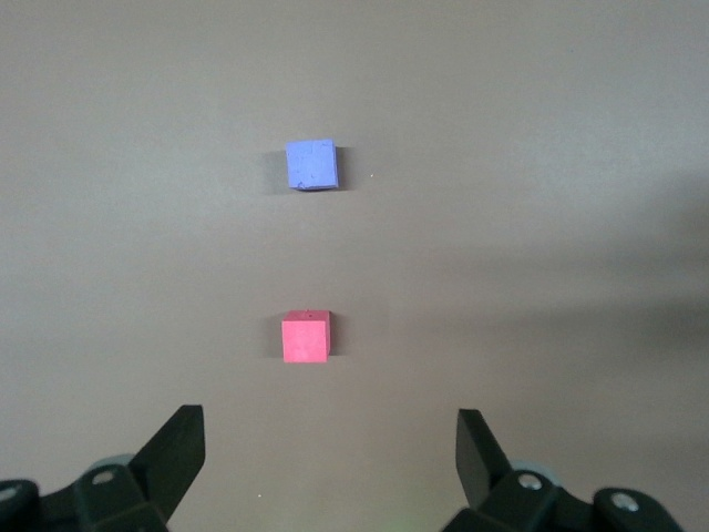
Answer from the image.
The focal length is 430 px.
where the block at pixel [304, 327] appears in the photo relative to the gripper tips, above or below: Above
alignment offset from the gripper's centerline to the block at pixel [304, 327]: Left: 6.4 cm; down: 5.2 cm
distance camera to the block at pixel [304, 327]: 58.8 cm
